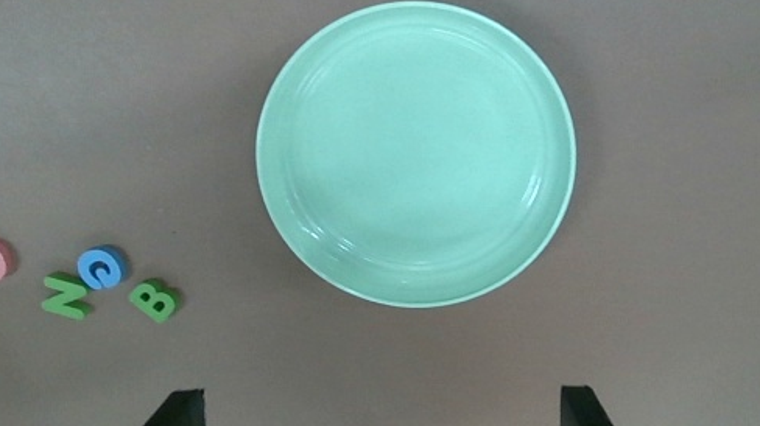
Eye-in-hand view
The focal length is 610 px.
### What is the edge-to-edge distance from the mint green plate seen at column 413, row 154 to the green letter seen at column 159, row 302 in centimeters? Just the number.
10.9

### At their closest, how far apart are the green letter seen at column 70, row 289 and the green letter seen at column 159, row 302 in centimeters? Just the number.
3.2

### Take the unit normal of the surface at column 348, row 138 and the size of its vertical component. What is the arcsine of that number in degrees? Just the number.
88

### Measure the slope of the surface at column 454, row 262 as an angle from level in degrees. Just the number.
25

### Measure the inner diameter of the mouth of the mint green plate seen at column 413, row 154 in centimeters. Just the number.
18.9

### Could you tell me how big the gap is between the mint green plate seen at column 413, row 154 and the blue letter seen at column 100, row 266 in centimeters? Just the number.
12.8

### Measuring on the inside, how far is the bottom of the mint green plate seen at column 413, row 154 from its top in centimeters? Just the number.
2.3

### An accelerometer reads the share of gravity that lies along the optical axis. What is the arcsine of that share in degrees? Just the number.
67

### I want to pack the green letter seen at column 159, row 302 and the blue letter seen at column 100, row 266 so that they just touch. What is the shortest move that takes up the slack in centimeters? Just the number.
1.1

